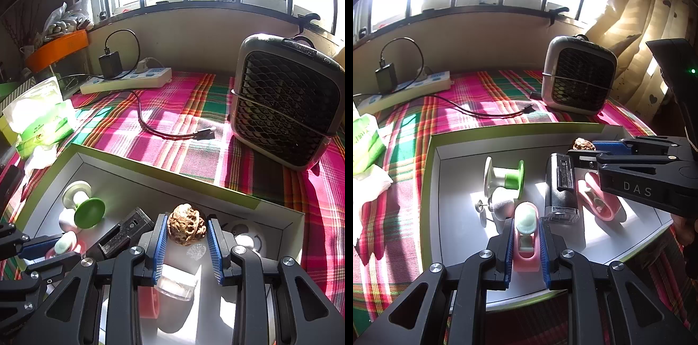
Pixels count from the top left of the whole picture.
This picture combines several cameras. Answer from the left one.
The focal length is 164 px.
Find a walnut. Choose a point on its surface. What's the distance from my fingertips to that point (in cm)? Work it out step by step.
Where the fingertips would meet: pixel (186, 222), depth: about 12.9 cm
Walnut: pixel (186, 224), depth: about 10.5 cm
Ahead = object depth - fingertip depth = 10.5 - 12.9 = -2.4 cm
Right of the fingertips: about -0.1 cm
Down from the fingertips: about -0.6 cm
Straight-line distance = sqrt(ahead^2 + right^2 + down^2) = sqrt((-2.4)^2 + (-0.1)^2 + (-0.6)^2) = 2.5 cm
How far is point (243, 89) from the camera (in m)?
0.135
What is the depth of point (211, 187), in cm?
11.6
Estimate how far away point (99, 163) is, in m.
0.160
